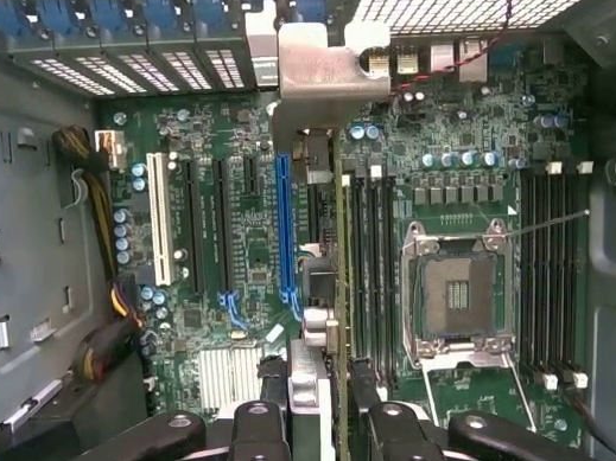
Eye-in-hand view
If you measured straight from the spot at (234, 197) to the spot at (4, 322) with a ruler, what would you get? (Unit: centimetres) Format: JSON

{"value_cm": 15.6}

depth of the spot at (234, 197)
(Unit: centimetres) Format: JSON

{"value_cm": 31.0}

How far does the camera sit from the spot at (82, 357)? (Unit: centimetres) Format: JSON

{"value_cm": 24.6}

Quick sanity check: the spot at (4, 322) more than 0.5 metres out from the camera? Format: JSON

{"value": false}

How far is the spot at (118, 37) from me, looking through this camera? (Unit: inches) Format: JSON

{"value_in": 7.6}

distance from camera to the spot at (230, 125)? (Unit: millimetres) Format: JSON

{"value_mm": 306}

